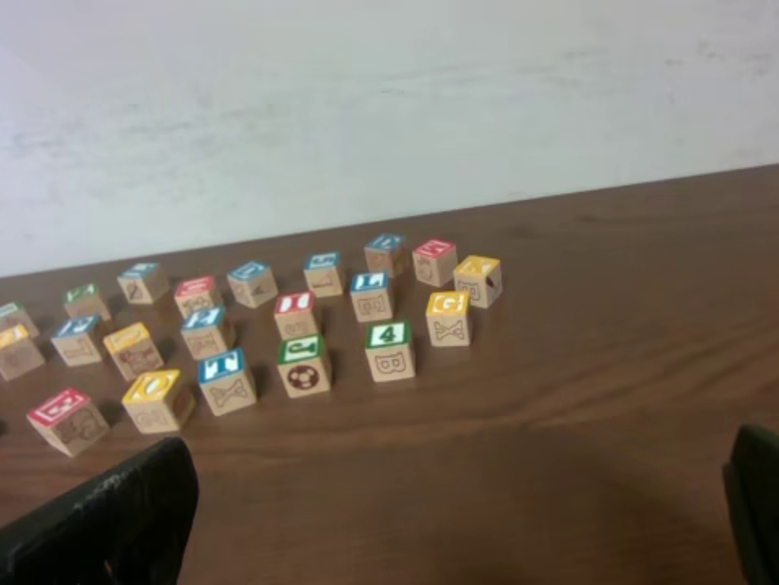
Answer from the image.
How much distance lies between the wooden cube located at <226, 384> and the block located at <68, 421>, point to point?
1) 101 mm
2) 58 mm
1) 101 mm
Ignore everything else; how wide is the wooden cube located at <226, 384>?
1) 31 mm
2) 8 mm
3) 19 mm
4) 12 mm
1) 31 mm
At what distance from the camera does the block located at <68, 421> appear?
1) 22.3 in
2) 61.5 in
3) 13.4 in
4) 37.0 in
3) 13.4 in
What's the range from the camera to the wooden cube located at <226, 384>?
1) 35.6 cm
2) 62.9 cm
1) 35.6 cm
